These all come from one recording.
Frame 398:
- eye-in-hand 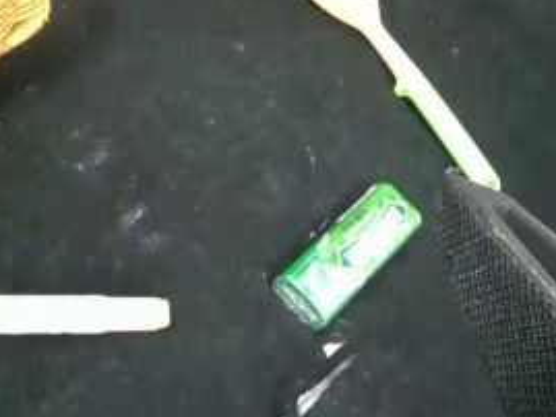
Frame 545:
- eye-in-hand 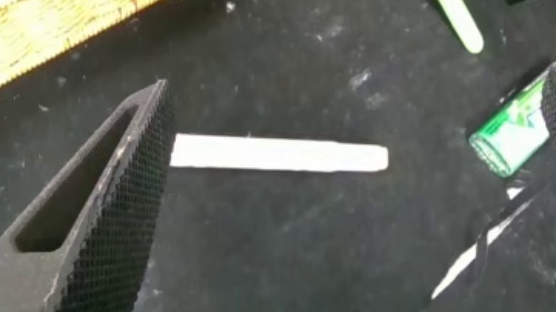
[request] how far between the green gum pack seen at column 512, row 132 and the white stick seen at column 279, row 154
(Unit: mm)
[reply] About 135 millimetres
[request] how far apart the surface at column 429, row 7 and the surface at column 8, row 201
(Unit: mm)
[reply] About 266 millimetres
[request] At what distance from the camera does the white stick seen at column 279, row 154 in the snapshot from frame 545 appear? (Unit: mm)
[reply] About 270 millimetres
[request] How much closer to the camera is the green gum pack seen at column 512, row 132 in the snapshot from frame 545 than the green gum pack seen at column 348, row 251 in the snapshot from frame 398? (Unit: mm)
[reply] 55 millimetres
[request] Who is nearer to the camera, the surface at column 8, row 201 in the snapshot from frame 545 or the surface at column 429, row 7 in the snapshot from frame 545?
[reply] The surface at column 8, row 201 in the snapshot from frame 545
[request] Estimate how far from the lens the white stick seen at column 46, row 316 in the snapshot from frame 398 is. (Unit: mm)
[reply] About 270 millimetres
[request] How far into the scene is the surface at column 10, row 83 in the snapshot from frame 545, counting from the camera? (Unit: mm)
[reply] About 274 millimetres
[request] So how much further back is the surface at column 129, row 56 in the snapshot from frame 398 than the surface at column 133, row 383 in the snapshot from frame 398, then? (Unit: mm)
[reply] About 65 millimetres
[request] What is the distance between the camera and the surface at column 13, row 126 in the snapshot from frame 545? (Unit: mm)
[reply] About 270 millimetres
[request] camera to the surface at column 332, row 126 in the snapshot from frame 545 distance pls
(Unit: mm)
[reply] About 287 millimetres
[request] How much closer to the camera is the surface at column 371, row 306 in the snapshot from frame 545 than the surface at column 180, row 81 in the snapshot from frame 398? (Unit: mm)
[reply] 90 millimetres
